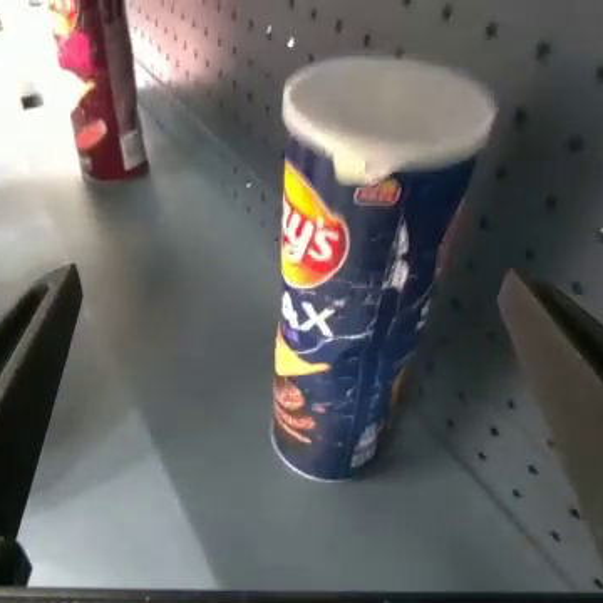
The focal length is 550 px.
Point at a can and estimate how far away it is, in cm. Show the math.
Location: (92, 39)
Edge pixels: (76, 91), (134, 82)
Size in pixels = sqrt((134 - 76)**2 + (91 - 82)**2) = 59 px
Actual size ~ 4.9 cm
Depth = focal length * actual size / size in pixels = 550 * 4.9 / 59 = 45.7 cm
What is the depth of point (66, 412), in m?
0.32
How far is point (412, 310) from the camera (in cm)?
20.0
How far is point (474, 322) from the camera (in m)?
0.25
